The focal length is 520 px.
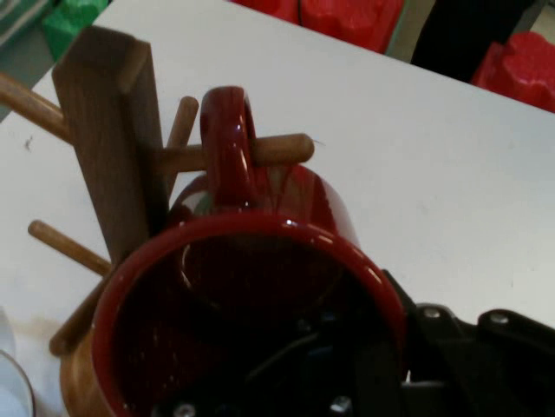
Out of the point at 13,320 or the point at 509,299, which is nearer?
the point at 13,320

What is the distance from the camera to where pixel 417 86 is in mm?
639

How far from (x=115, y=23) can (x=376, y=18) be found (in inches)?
13.95

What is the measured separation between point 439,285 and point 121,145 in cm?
38.9

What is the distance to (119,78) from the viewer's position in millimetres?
145

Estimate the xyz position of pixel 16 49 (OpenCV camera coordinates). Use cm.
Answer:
(-34.2, -20.8, 69.3)

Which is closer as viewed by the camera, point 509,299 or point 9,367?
point 9,367

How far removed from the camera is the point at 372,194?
1.768 feet

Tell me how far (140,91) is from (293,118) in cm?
44.0

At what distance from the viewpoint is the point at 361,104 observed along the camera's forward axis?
61.1 cm

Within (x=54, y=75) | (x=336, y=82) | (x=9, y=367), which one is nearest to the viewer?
(x=54, y=75)

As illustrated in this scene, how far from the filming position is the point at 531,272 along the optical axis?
505 mm

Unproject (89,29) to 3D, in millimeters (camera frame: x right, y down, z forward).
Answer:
(-54, -51, 153)

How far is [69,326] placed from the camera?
191 millimetres

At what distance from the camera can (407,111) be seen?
2.008 ft

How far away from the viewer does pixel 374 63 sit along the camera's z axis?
655 mm

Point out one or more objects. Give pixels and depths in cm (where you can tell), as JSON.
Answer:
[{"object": "brown mug tree", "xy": [108, 140], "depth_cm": 16.4}, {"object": "red mug", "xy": [261, 261]}]

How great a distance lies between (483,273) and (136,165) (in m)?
0.411
